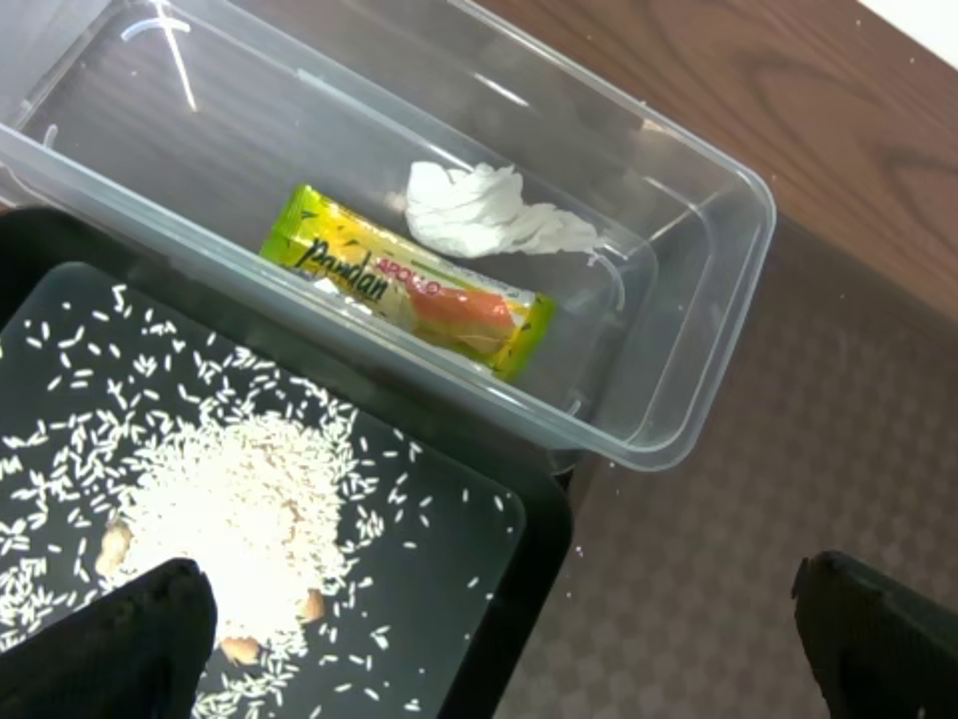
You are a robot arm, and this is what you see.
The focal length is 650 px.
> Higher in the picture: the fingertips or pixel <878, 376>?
In the picture, pixel <878, 376> appears higher than the fingertips.
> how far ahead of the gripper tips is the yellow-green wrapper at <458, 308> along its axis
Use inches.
Around 8.6 in forward.
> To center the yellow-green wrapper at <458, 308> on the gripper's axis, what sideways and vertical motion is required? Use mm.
In the tool frame, pointing the fingers straight at the yellow-green wrapper at <458, 308> calls for a shift of 20 mm to the left and 42 mm down.
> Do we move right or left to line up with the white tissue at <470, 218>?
Easy: left.
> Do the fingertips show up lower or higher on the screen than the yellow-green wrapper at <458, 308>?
In the camera image, the fingertips appear lower than the yellow-green wrapper at <458, 308>.
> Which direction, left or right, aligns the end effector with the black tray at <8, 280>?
left
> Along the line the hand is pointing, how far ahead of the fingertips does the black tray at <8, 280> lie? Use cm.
Approx. 18.9 cm.
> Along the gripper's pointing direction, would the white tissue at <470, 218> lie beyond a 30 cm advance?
no
